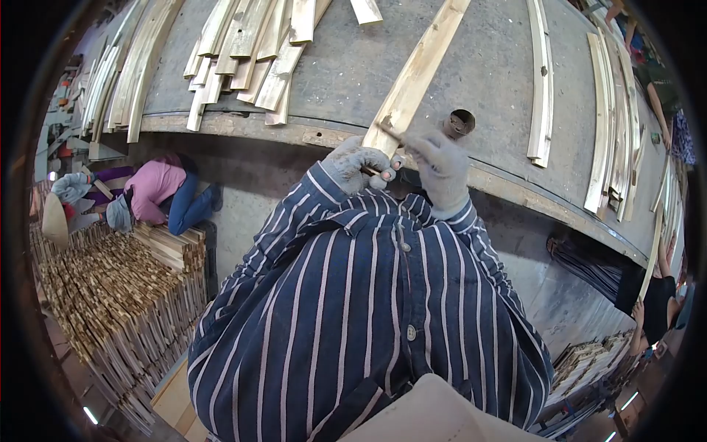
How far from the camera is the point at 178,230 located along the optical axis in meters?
1.041

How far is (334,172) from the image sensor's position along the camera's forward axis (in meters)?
0.283

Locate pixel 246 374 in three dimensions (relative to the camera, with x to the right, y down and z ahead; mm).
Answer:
(-84, 118, 130)

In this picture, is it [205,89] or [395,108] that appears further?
[205,89]

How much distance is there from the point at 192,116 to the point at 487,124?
732 millimetres

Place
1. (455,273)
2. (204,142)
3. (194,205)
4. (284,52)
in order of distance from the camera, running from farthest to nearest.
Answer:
1. (204,142)
2. (194,205)
3. (284,52)
4. (455,273)

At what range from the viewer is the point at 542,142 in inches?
14.44

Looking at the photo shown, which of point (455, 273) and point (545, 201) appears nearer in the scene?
point (455, 273)

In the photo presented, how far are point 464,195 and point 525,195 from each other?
0.303m

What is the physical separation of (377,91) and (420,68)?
0.470 feet

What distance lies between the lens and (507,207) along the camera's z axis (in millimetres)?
1215

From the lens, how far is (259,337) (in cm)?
15.1

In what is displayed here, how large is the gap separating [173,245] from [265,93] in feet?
4.055

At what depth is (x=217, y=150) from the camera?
1274 mm

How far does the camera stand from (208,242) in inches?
53.43

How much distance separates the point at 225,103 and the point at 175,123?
212 millimetres

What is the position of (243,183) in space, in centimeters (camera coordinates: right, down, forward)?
(-73.8, -25.0, 133.7)

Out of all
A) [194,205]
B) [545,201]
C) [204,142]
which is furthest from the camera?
[204,142]

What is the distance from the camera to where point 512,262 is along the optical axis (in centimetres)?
130.4

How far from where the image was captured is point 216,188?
4.232 feet

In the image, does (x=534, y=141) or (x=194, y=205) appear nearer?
(x=534, y=141)

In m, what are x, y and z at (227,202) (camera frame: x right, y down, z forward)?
(-0.880, -0.132, 1.372)

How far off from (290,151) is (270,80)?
929mm
